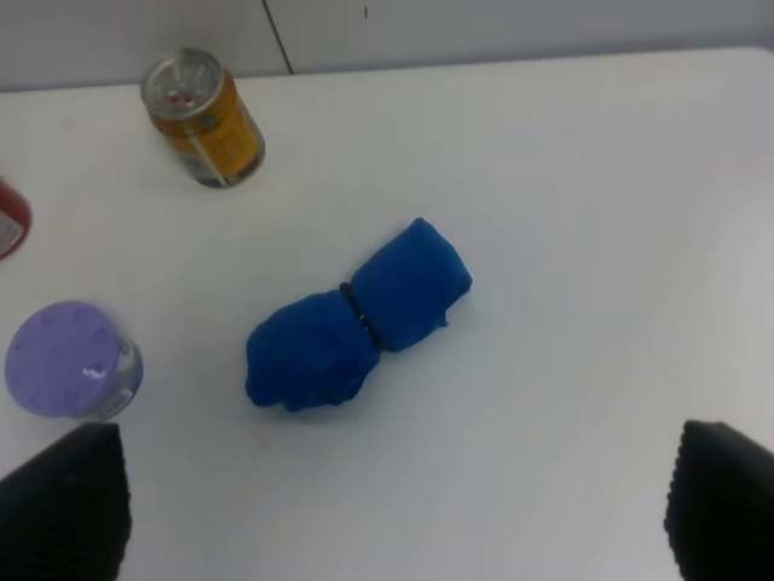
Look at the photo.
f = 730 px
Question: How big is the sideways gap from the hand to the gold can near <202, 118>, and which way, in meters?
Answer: Left: 0.115 m.

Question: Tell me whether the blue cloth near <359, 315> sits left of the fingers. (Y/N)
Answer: Y.

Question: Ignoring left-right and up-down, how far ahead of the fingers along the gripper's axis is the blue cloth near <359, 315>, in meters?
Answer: About 0.329 m.

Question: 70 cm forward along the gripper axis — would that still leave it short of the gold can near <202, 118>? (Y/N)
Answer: N.

